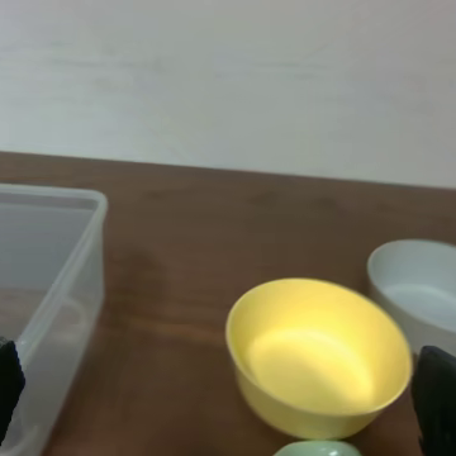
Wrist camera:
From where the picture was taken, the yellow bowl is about 317 mm away.
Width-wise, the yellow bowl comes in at 117 mm.
